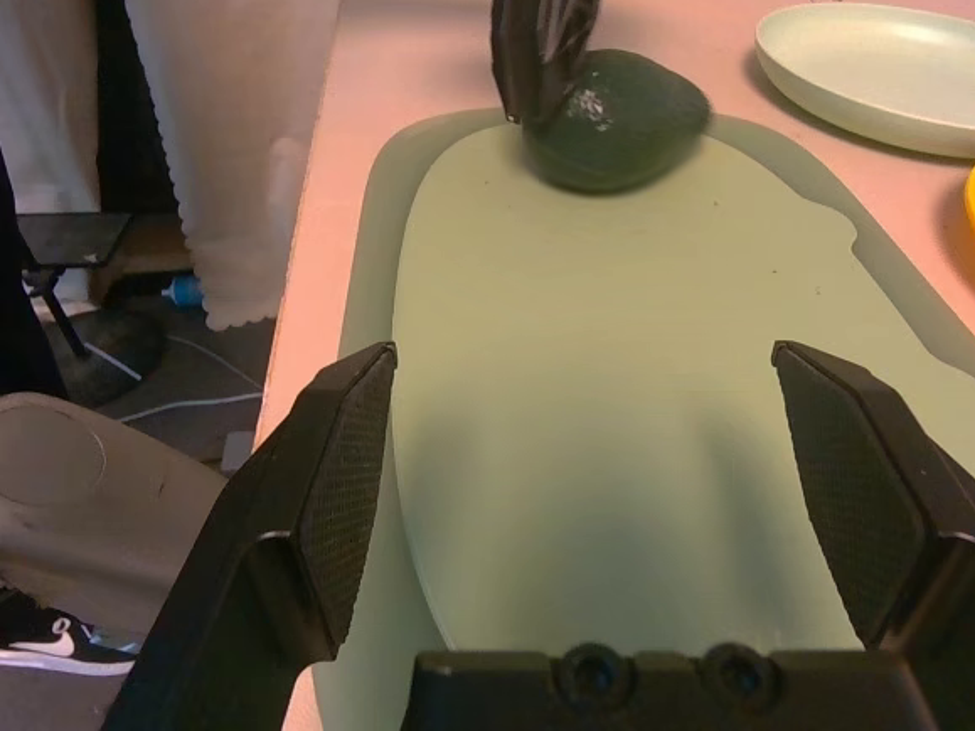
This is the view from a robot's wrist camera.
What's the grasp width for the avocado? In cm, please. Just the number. 6.9
